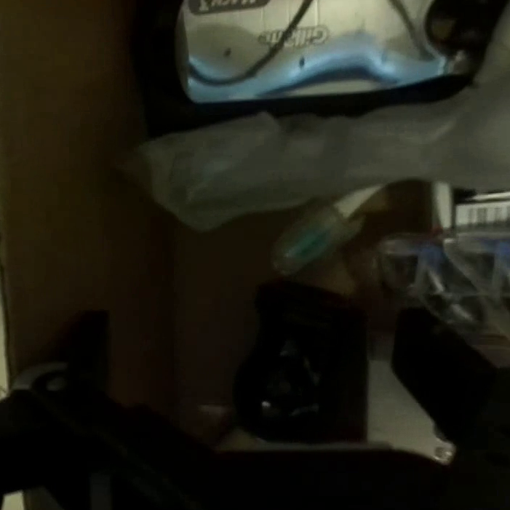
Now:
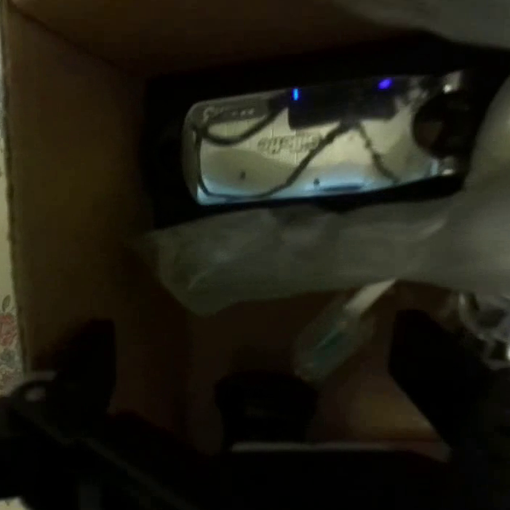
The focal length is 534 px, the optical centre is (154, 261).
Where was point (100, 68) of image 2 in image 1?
out of view
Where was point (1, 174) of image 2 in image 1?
out of view
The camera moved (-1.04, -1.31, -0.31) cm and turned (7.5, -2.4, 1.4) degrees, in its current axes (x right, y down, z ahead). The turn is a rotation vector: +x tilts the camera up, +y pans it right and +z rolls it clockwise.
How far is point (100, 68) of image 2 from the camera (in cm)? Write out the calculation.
Same point in image 1: out of view, so can't triangulate
Estimated depth ≈ 15.6 cm
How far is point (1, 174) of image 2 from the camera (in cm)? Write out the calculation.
Same point in image 1: out of view, so can't triangulate
Estimated depth ≈ 22.1 cm
